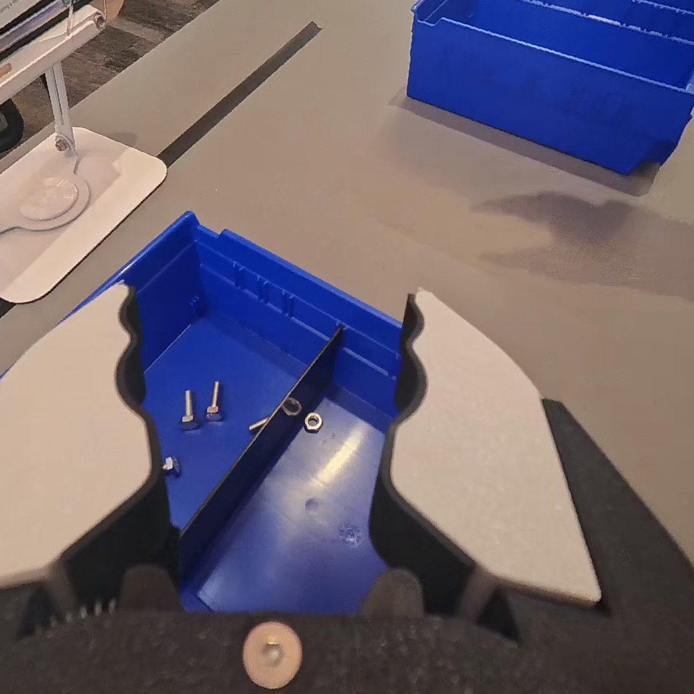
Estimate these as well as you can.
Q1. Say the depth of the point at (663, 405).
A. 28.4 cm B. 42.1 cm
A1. B

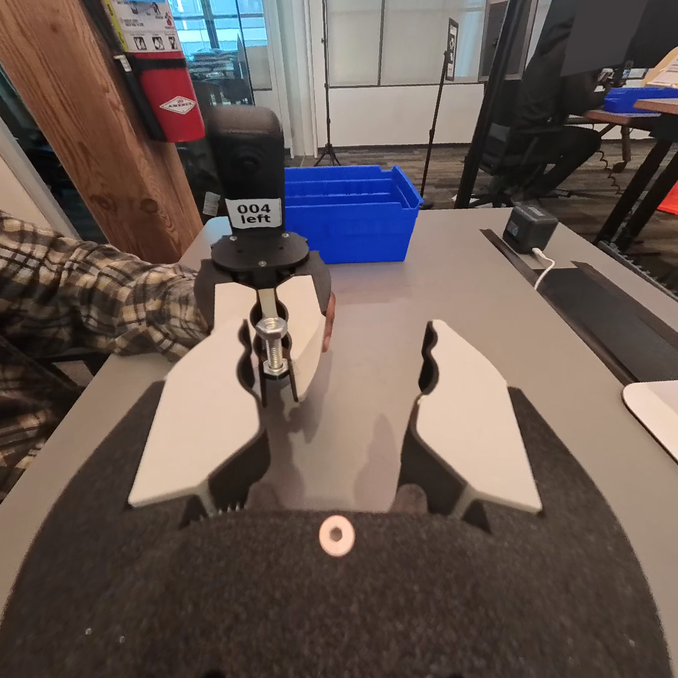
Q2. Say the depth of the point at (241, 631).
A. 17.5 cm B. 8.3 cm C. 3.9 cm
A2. C

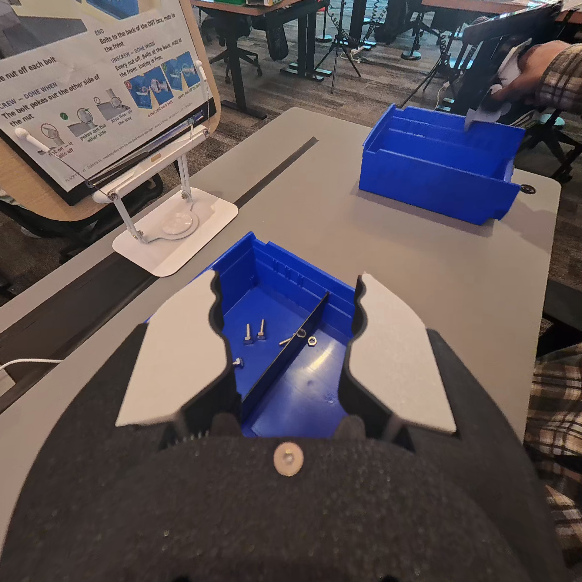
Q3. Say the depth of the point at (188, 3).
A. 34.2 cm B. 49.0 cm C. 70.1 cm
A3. A

